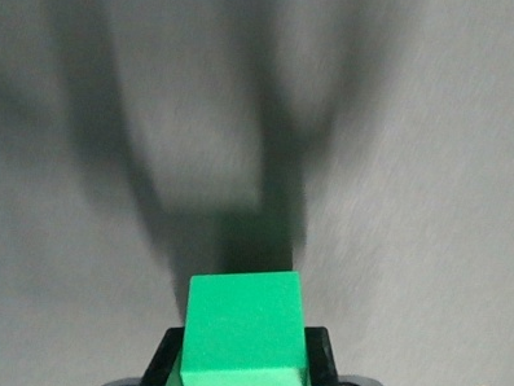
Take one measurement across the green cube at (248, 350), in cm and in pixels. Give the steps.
Physical size ≈ 3.4 cm
Endpoints: (183, 354), (306, 348)
Size in pixels = √((306 − 183)² + (354 − 348)²) = 123 px
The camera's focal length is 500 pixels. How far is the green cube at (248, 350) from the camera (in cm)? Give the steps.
Depth = focal length × physical size / size in pixels = 500 × 3.4 / 123 = 13.8 cm
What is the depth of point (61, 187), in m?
0.157
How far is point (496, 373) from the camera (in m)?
0.213
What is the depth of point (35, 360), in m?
0.210
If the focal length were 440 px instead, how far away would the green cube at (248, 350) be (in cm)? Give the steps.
Depth = focal length × physical size / size in pixels = 440 × 3.4 / 123 = 12.2 cm
